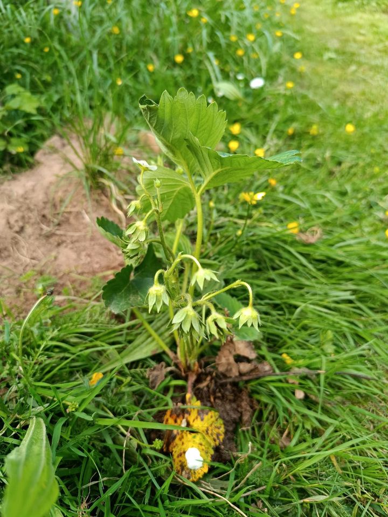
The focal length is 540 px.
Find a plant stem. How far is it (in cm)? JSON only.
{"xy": [153, 334], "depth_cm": 51.4}
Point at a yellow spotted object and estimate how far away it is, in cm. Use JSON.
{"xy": [191, 438], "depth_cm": 46.2}
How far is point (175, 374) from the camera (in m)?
0.513
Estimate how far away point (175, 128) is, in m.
0.408
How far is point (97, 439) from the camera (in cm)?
45.8
